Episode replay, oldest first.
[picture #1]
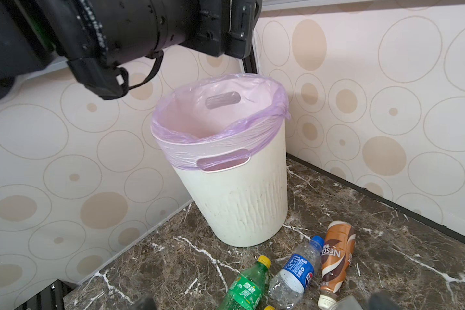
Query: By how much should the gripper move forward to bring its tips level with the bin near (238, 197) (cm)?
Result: 30.0 cm ahead.
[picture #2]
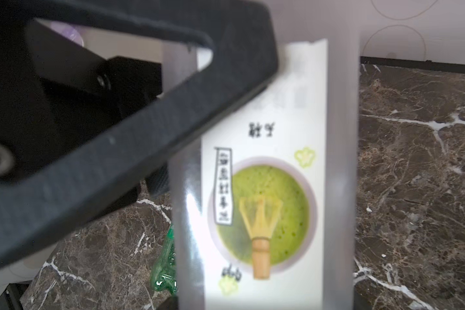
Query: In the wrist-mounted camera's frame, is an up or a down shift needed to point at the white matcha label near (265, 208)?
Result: Up, as the camera sees it.
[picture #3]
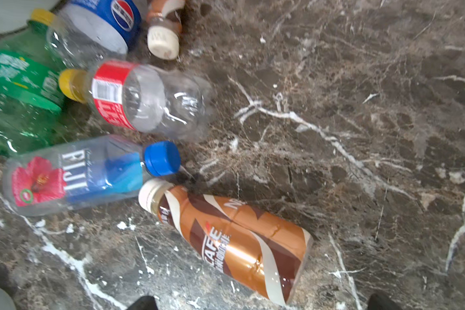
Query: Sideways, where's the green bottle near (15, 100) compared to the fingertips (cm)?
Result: From here, 25.0 cm to the left.
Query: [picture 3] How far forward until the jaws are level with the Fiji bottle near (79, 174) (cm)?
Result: Estimated 11.5 cm.
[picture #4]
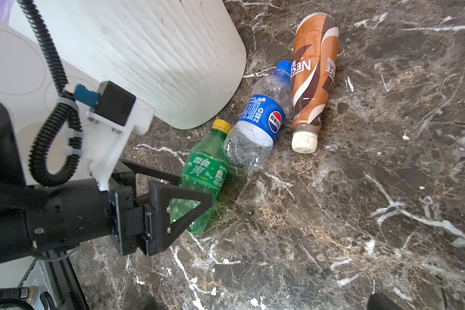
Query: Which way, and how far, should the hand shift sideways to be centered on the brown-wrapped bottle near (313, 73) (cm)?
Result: That's 6.6 cm to the right.
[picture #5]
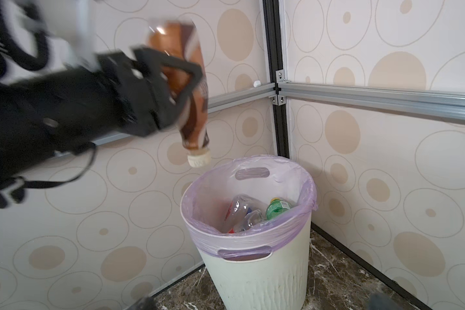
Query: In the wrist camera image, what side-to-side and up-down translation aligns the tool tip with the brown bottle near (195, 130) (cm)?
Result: Translate 8.2 cm to the left and 1.7 cm up.
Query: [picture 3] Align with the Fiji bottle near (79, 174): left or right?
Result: The answer is left.
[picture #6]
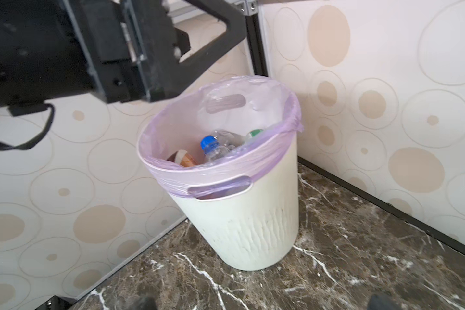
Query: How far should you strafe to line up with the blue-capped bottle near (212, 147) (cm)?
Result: From here, 8.5 cm to the left.
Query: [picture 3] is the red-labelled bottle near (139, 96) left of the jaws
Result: Yes
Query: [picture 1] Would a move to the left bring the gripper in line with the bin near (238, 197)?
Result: Yes
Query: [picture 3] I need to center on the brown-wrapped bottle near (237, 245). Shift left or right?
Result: Left, I think.
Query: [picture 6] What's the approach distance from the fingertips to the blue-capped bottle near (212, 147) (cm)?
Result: Roughly 31.5 cm ahead of the tips.
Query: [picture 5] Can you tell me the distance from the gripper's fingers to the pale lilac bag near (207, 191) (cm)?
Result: It's 43.4 cm.
